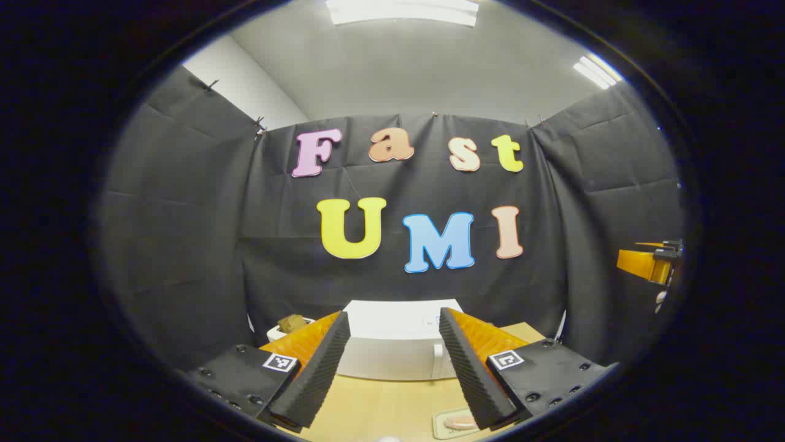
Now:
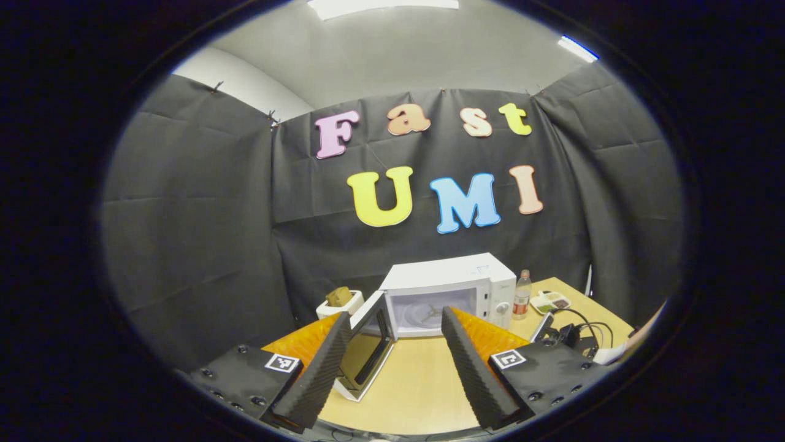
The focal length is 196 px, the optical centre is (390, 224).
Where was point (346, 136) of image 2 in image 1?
[324, 156]
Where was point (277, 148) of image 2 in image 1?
[256, 159]
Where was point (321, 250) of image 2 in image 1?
[282, 273]
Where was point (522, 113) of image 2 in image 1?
[516, 146]
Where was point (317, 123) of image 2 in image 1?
[300, 137]
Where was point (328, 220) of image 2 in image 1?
[293, 243]
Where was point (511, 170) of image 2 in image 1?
[494, 211]
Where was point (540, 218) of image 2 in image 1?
[518, 263]
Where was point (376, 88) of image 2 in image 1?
[370, 105]
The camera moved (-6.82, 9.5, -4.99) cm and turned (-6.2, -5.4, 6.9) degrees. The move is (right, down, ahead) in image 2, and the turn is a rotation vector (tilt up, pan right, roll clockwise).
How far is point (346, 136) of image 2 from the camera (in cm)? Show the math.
Match in image 1: (324, 156)
Lens distortion: too large to triangulate
Depth by eye: about 108.8 cm
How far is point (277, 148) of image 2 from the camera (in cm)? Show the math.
Match in image 1: (256, 159)
Lens distortion: too large to triangulate
Depth by eye: about 107.1 cm
